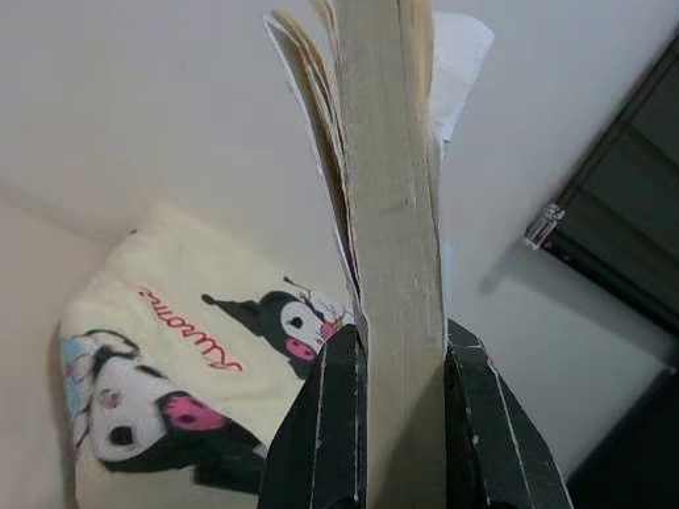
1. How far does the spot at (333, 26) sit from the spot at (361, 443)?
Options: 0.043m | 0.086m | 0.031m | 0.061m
0.086m
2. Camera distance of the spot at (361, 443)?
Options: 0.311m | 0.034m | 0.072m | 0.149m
0.072m
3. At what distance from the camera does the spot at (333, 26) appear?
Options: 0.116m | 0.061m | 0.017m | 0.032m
0.116m
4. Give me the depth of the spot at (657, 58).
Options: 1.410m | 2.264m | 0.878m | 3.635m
0.878m
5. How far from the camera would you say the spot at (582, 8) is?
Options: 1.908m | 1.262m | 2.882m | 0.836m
0.836m
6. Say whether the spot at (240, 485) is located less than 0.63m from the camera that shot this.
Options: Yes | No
Yes
